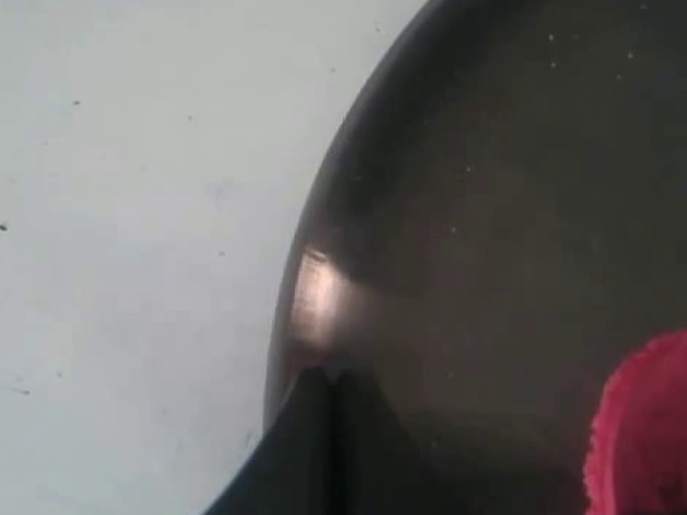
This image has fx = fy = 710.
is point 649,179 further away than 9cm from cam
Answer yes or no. yes
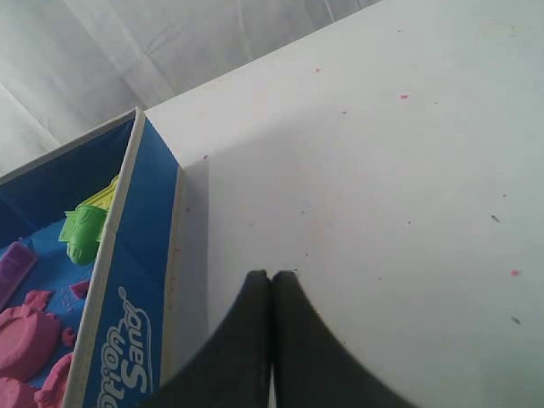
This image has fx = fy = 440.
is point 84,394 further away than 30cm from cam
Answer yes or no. no
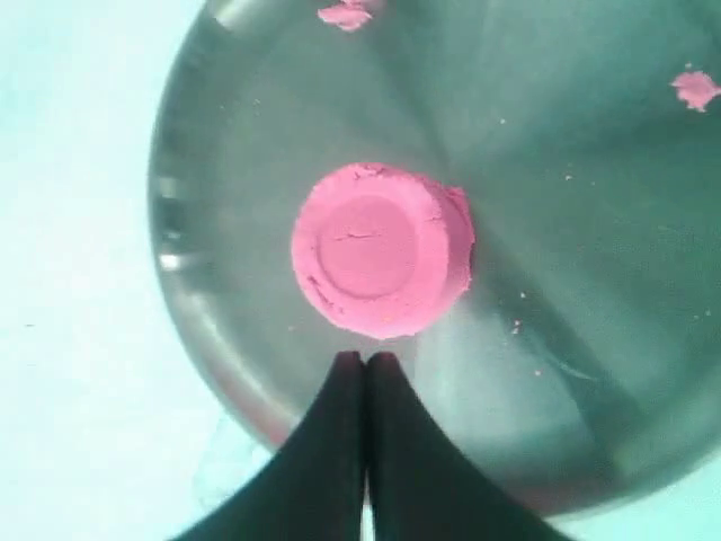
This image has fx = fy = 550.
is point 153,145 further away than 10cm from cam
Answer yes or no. yes
